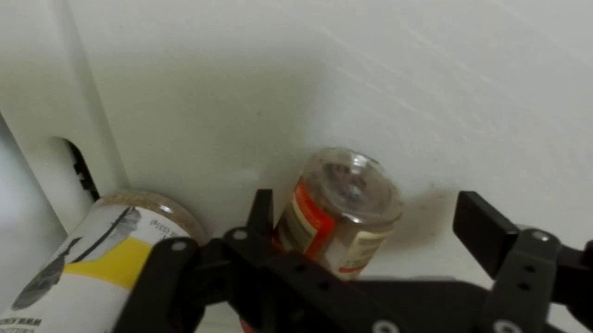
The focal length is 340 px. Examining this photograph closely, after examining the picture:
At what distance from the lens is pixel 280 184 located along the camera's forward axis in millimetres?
168

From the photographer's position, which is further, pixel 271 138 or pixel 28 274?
pixel 28 274

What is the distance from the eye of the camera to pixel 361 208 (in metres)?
0.133

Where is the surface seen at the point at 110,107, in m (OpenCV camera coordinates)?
(-0.085, -0.027, 0.154)

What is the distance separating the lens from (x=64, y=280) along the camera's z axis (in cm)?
13.6

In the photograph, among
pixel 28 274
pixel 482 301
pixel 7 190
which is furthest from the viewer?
pixel 28 274

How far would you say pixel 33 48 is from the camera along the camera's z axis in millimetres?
142

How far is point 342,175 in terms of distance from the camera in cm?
14.3

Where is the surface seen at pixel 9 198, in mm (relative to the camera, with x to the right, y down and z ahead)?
(-176, 19, 207)

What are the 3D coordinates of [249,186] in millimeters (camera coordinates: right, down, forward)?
(-25, 10, 171)

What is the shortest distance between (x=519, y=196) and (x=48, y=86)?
0.219m

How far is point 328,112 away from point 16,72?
0.138 metres

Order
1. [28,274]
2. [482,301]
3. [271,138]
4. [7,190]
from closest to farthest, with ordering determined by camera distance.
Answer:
[482,301] < [271,138] < [7,190] < [28,274]

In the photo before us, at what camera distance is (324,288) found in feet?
0.277

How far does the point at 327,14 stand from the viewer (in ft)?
0.399

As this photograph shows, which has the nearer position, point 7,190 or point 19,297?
point 19,297

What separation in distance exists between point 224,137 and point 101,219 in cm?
7.1

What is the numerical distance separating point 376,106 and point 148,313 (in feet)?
0.352

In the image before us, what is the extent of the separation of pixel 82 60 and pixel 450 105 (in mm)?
152

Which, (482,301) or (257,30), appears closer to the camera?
(482,301)

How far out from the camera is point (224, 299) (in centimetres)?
11.7

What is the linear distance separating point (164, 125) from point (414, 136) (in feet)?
0.366

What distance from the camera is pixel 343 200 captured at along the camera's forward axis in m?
0.133
